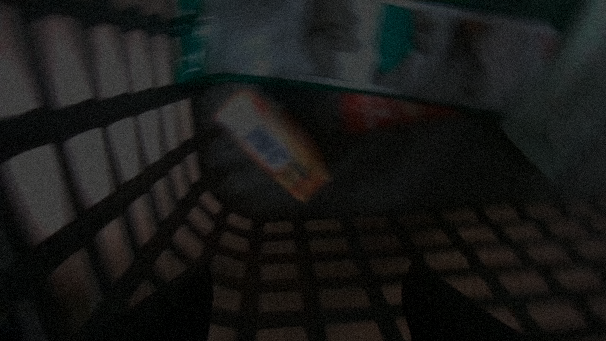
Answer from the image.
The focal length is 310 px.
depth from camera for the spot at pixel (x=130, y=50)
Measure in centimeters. It's 13.3 cm away.
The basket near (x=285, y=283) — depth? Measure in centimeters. Close to 17.8 cm.
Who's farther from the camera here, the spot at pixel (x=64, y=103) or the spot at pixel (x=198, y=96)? The spot at pixel (x=198, y=96), by depth.
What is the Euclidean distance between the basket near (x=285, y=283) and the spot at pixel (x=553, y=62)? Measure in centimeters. ~23.4 cm
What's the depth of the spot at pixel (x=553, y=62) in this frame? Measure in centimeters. Depth: 21.1 cm.
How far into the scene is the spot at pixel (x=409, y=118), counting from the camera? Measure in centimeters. It's 22.8 cm away.
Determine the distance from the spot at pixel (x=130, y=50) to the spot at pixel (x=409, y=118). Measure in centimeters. roughly 18.1 cm
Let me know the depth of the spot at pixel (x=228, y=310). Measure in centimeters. 15.7 cm from the camera.
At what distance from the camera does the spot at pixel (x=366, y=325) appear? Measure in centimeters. I'd estimate 15.6 cm.
